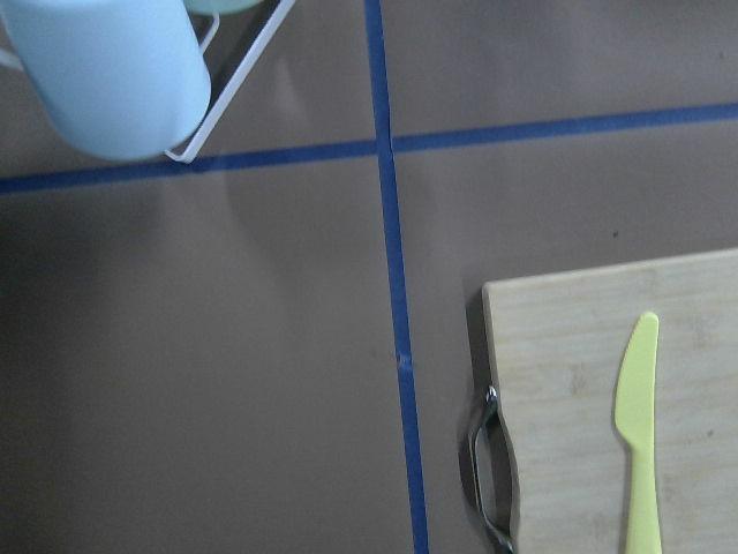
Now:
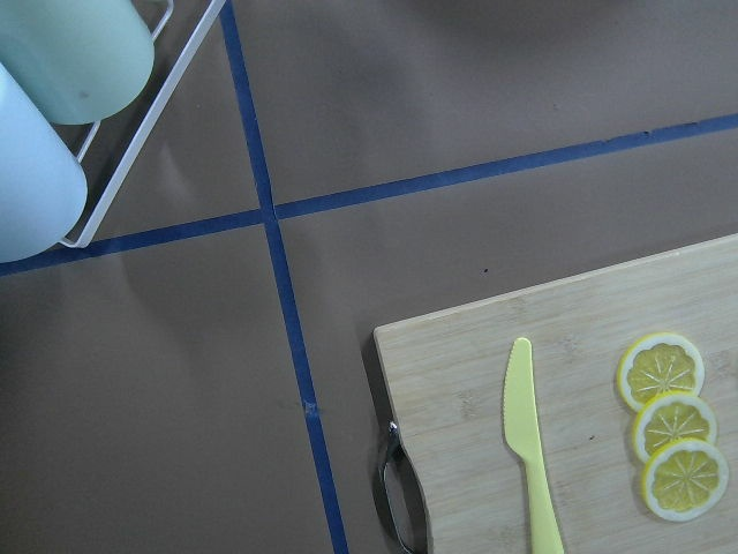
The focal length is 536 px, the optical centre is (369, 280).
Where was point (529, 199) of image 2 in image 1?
[678, 159]
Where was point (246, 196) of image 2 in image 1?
[362, 124]
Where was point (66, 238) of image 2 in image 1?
[173, 150]
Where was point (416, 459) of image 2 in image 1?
[513, 430]
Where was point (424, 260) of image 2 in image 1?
[549, 215]
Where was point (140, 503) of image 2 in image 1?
[217, 434]
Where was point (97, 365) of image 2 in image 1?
[188, 287]
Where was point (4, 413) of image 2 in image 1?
[90, 325]
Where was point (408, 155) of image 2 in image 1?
[547, 95]
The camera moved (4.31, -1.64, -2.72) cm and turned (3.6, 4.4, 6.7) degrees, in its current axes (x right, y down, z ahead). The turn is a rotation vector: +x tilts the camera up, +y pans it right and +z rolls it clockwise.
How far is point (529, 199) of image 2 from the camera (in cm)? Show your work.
In image 1: (678, 159)
Lens distortion: small
With the camera's turn undone = (678, 159) rotated by (-3.6, -4.4, -6.7) degrees = (609, 167)
Disparity in x = 609 - 529 = 80 px
Pixels from centre = 609 - 369 = 240 px
Depth = (focal length × move right - pixels from centre × move ahead) / disparity = (536 × 4.31 - 240 × (-2.72)) / 80 = (2310.16 - (-652.8)) / 80 = 2962.96 / 80 = 37.0 cm
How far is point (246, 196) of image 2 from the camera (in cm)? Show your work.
In image 1: (362, 124)
Lens distortion: small
With the camera's turn undone = (362, 124) rotated by (-3.6, -4.4, -6.7) degrees = (305, 163)
Disparity in x = 305 - 246 = 59 px
Pixels from centre = 305 - 369 = -64 px
Depth = (focal length × move right - pixels from centre × move ahead) / disparity = (536 × 4.31 - (-64) × (-2.72)) / 59 = (2310.16 - 174.08) / 59 = 2136.08 / 59 = 36.2 cm
